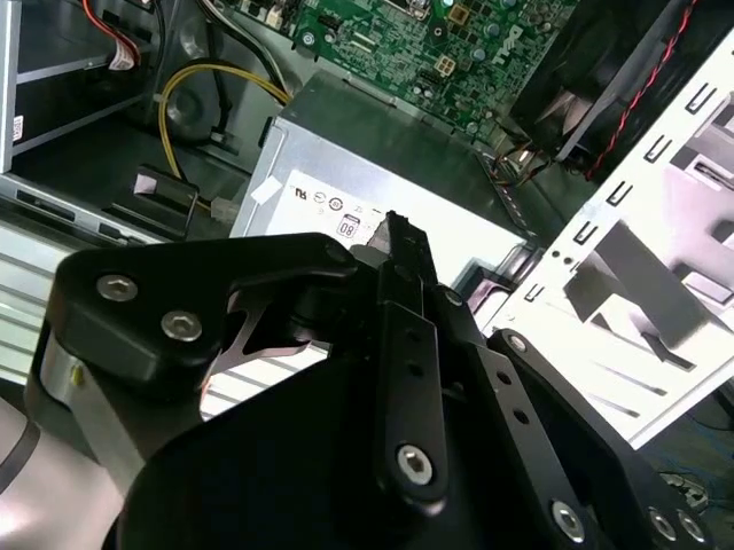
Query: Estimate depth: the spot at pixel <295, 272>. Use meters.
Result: The camera is 0.10 m from the spot at pixel <295, 272>.
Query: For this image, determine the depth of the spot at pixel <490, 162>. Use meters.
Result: About 0.33 m from the camera.
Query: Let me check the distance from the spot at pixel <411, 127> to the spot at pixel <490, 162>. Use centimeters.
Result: Best guess: 6 cm.
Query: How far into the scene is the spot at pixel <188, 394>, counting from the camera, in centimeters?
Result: 8 cm.
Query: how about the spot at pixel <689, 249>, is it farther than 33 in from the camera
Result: no
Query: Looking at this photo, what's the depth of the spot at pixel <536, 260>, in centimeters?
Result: The camera is 22 cm from the spot at pixel <536, 260>.
